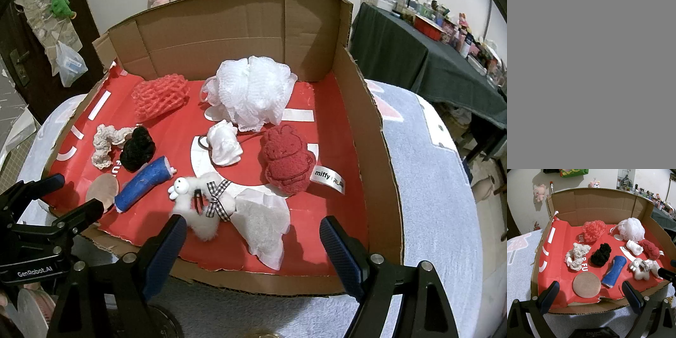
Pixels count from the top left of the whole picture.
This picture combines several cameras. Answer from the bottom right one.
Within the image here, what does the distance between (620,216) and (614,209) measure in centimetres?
4.1

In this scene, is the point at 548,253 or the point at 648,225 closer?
the point at 548,253

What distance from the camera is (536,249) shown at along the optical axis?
0.389 feet

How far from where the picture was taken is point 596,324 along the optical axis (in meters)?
0.10

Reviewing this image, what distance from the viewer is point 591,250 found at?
0.20m

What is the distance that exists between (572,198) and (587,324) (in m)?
0.31

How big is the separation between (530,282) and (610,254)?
0.709ft

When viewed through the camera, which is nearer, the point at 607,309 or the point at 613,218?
the point at 607,309

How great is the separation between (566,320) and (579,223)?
0.28 metres

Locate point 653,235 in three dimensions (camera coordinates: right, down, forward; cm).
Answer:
(23.9, -7.4, 23.6)

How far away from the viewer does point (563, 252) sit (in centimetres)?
18.1

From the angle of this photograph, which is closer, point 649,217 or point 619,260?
point 619,260

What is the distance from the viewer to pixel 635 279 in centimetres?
15.6

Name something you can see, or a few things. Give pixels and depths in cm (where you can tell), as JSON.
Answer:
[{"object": "coral mesh puff", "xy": [594, 230]}, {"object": "blue roll", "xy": [615, 271], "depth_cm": 15.0}, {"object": "white bath puff", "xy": [631, 229], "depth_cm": 19.7}, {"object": "cardboard box", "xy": [599, 201], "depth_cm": 21.4}, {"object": "cream crochet scrunchie", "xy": [577, 256], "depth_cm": 14.3}, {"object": "white plush lamb", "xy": [640, 269], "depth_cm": 16.2}]

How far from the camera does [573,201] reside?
20.0cm

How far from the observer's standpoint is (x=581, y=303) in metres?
0.12

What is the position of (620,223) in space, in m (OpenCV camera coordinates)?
(0.086, -0.089, 0.212)

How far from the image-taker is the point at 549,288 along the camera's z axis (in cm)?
7.9
